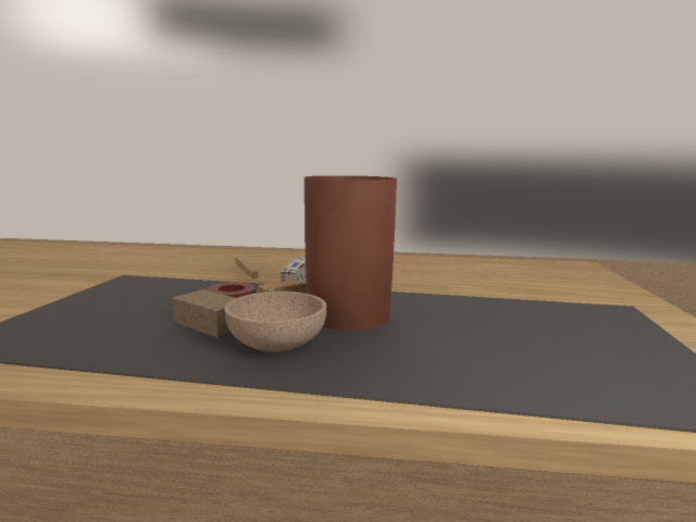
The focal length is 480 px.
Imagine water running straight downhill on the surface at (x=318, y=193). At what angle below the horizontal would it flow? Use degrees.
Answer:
90
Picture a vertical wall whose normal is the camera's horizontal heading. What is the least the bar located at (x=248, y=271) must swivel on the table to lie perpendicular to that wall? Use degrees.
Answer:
25
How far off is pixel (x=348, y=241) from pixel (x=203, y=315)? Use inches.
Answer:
6.4
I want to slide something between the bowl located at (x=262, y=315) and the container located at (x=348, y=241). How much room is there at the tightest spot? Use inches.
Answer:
0.6
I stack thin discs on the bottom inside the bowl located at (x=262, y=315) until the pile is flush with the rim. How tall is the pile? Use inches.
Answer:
1.4
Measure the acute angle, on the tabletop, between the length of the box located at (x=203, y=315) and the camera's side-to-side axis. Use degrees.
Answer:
35
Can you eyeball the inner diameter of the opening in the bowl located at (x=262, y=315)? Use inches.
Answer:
3.4
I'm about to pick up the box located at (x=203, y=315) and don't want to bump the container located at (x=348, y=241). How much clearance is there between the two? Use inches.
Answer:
2.6
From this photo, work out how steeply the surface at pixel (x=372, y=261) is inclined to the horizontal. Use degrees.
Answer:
89
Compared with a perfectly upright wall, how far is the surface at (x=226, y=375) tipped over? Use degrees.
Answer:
90
